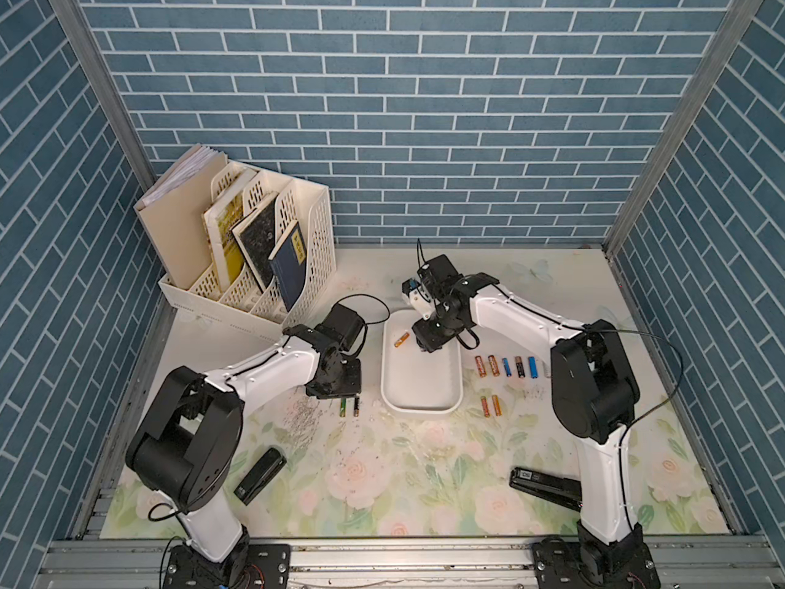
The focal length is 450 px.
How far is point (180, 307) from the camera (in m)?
1.09
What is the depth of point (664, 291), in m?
1.05
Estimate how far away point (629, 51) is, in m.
0.88
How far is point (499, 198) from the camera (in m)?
1.15
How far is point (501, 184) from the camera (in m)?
1.12
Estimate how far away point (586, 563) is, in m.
0.68
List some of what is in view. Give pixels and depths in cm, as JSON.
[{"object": "beige paper folder", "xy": [170, 211], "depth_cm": 90.4}, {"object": "yellow cover book", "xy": [218, 220], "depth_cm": 91.6}, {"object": "aluminium base rail", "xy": [91, 572], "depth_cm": 76.3}, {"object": "dark blue book", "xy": [288, 265], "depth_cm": 99.6}, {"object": "black cover book", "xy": [253, 237], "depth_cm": 99.3}]
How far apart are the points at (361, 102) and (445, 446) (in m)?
0.72
